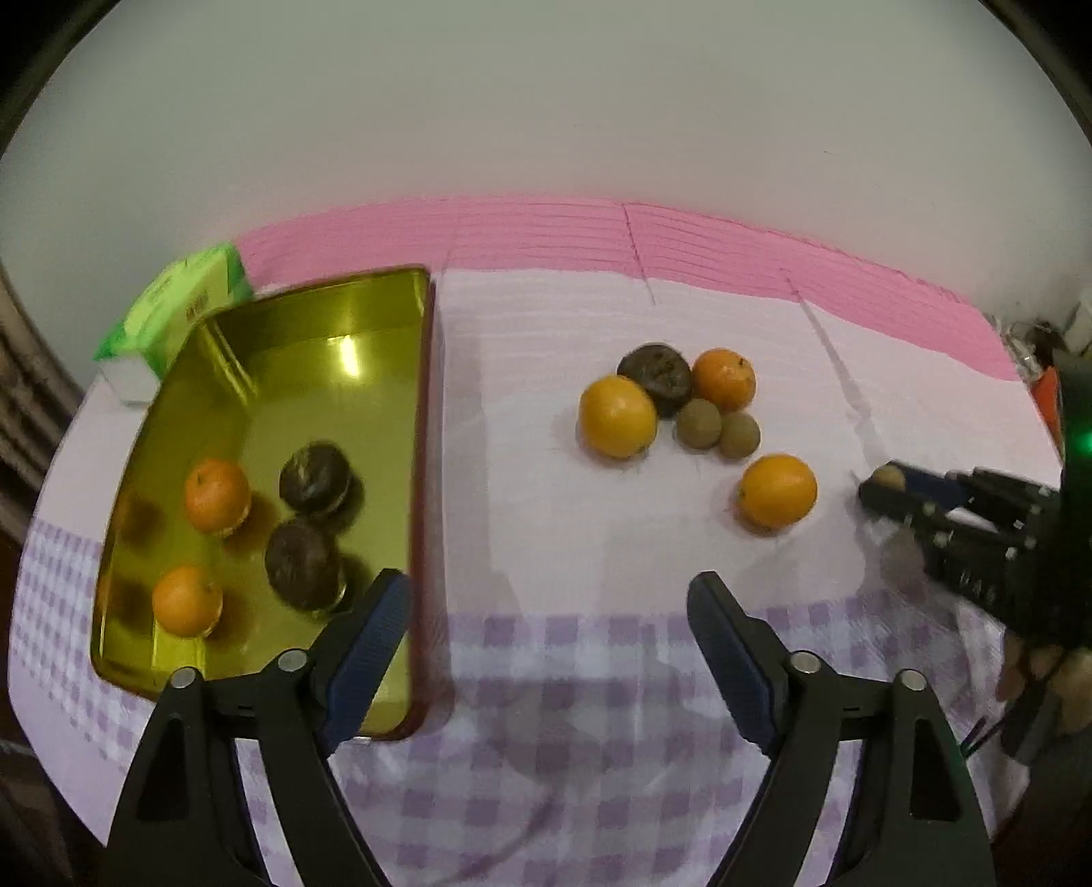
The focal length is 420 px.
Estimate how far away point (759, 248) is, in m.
0.346
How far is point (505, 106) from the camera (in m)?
0.287
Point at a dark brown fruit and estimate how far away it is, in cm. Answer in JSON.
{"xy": [656, 377], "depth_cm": 21.4}
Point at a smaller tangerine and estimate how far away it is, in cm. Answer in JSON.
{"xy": [724, 379], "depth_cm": 21.0}
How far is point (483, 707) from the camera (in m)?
0.145
